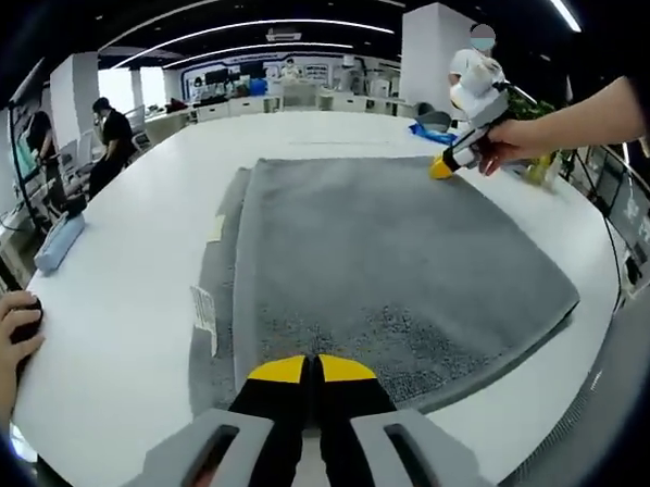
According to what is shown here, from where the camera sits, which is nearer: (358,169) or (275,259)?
(275,259)

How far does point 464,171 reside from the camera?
413 millimetres

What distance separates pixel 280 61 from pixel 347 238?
6.475m

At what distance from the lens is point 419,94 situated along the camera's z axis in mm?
2703

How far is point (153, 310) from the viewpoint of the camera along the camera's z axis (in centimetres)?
13.5

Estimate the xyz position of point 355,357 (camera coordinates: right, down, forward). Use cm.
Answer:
(1.8, 6.6, 12.1)

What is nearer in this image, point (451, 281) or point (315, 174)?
point (451, 281)

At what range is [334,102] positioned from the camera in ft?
7.777

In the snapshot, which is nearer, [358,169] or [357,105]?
[358,169]

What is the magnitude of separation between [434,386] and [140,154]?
292.0 cm

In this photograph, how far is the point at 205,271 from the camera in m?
0.170

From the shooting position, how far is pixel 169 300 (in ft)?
0.474

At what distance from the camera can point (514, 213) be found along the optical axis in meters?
0.288

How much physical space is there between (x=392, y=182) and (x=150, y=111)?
6187mm

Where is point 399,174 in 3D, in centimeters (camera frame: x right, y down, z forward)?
(11.4, -10.6, 32.9)

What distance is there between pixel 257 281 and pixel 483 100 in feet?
1.085

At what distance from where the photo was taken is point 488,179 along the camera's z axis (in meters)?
0.400

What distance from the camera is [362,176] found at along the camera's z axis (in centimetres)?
31.0

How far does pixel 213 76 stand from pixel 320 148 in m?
6.116

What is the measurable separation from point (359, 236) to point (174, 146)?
0.643 metres

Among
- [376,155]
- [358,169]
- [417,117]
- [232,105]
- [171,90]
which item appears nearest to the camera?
[358,169]

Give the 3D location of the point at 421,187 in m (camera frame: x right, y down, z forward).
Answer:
(0.135, -0.079, 0.298)

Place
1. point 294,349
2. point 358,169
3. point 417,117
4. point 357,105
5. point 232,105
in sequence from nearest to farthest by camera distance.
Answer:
1. point 294,349
2. point 358,169
3. point 417,117
4. point 232,105
5. point 357,105
